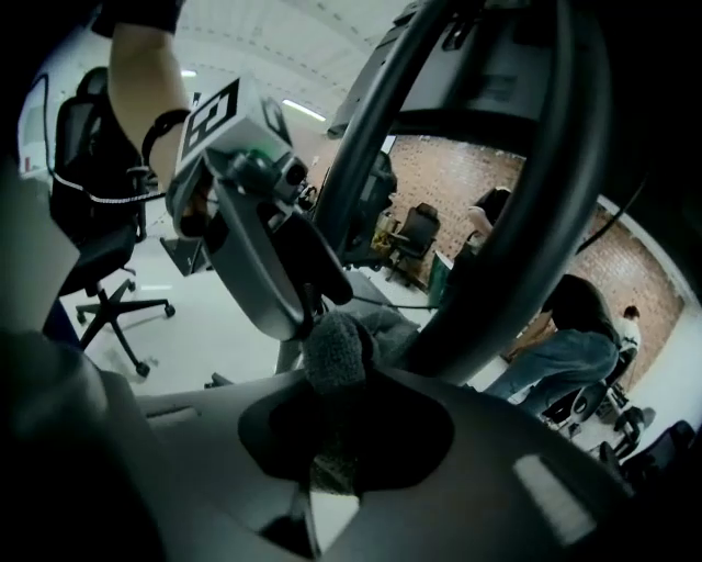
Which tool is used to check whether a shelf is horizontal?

A spirit level

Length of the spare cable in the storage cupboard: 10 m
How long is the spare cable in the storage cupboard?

10 m

Check if point x=317, y=392 is closer to camera than point x=268, y=364.

Yes

What distance separates the grey cloth near x=335, y=351 from the camera? A rough figure will do.

8 centimetres

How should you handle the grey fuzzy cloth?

Pinch a fold of it firmly and lift it slowly so it doesn't snag.

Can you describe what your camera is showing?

A fisheye view of a large white-floored room with office chairs, a brick-patterned wall and a few people, with a hand-held gripper and a grey fuzzy cloth near a dark machine-like surface in front.

Please verify whether the lens is less than 6 centimetres from point x=294, y=204.

No

